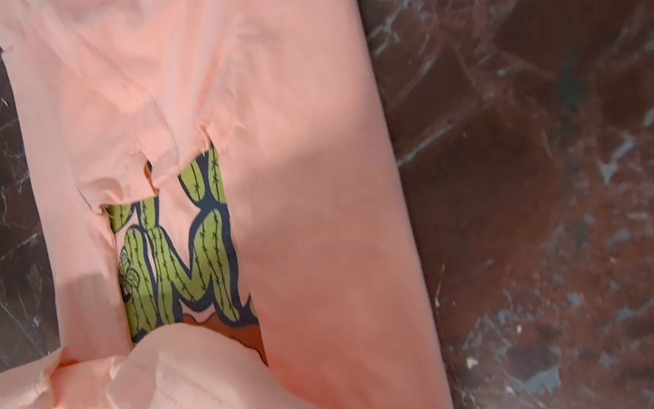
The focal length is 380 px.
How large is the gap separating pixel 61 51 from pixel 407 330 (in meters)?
0.262

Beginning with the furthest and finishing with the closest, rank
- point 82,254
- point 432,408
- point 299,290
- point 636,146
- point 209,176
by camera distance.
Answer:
point 82,254 → point 209,176 → point 299,290 → point 432,408 → point 636,146

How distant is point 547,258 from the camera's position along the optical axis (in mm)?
170

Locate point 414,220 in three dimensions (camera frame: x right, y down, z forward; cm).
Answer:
(3.9, 0.8, 18.9)

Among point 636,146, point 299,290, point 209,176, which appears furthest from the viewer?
point 209,176

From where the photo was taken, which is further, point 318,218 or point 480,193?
point 318,218

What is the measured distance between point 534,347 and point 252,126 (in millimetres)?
165

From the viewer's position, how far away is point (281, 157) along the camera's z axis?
0.205m

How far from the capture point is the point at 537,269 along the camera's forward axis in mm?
172

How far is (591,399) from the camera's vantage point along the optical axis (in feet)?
0.547

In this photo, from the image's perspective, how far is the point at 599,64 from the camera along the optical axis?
0.164 metres

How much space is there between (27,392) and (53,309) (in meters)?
0.121

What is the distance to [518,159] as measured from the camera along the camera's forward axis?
0.568 ft

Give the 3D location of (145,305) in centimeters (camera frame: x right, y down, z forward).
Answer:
(-13.7, 7.1, 26.3)

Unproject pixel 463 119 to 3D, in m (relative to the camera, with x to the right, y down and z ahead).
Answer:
(0.056, -0.033, 0.180)

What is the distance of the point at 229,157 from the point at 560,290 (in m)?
0.170

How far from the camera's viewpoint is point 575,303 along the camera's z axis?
0.168 meters

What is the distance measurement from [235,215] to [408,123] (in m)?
0.105

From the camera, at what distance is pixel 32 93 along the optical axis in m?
0.298

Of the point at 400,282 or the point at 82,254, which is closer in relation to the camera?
the point at 400,282

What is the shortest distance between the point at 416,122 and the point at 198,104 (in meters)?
0.130

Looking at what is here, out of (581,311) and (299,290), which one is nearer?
(581,311)

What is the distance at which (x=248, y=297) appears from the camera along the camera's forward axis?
22.6cm
